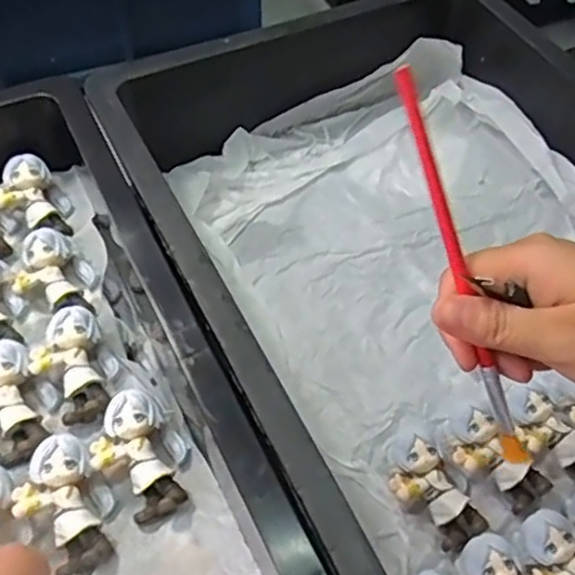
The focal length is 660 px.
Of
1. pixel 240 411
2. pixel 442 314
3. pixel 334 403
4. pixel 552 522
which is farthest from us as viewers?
pixel 334 403

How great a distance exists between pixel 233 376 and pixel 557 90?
0.316 m

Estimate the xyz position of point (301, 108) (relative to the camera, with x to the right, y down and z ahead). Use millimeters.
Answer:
(12, -142, 519)

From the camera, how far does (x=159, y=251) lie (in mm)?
349

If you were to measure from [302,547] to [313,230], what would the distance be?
247 mm

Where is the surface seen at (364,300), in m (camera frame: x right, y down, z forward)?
(0.050, 0.009, 0.430)

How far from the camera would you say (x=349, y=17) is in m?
0.471

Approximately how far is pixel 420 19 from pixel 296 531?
15.64 inches

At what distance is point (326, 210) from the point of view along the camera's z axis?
474 millimetres

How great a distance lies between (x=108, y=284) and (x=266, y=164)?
5.98 inches

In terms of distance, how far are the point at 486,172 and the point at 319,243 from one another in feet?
0.487

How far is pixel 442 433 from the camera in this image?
1.245 feet

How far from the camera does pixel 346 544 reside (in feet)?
0.869

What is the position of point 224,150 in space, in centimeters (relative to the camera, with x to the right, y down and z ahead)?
(-4.7, -10.4, 50.2)

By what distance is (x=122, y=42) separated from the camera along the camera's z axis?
0.540 m

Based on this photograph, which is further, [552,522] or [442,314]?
[552,522]

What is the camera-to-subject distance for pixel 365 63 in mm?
513

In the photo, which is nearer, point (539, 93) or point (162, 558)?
point (162, 558)

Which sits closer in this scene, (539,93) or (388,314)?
(388,314)

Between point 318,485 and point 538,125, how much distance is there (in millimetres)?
330

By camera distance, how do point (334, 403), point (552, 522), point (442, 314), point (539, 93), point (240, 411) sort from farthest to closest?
point (539, 93) > point (334, 403) > point (552, 522) > point (240, 411) > point (442, 314)

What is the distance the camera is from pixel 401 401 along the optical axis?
391mm

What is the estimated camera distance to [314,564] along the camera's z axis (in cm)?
25.8
